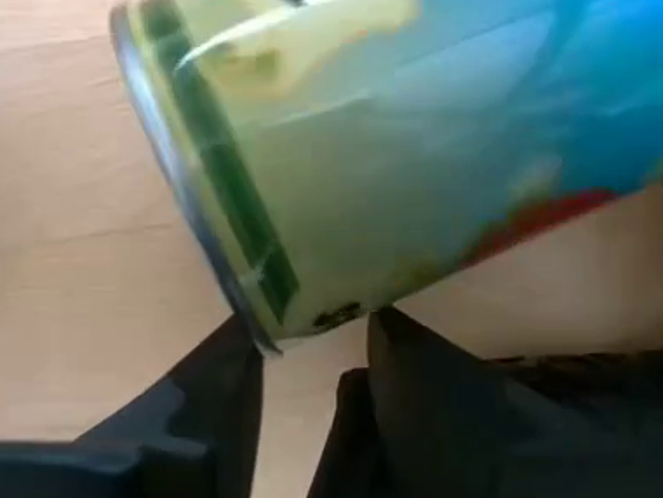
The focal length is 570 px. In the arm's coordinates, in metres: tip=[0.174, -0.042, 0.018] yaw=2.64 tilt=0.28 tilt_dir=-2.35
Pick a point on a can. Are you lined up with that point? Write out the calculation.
Can: at (439, 75)
Where the gripper would land: (292, 293)
Offset right in the picture: about 0.009 m
Offset up in the picture: about 0.040 m
Picture right, in the arm's axes = (cos(yaw), sin(yaw)) = (cos(2.64), sin(2.64)) = (-0.877, 0.481)
Picture up, in the arm's axes = (-sin(yaw), cos(yaw)) = (-0.481, -0.877)
Move = offset right * picture right + offset up * picture up = 0.009 * (-0.877, 0.481) + 0.040 * (-0.481, -0.877) = (-0.027, -0.031) m
New position = tip + move = (0.174, -0.042) + (-0.027, -0.031) = (0.147, -0.073) m
Length of the move = sqrt((-0.027)^2 + (-0.031)^2) = 0.041 m
Lined up (within 0.02 m)? 0.041 >= 0.02, so no
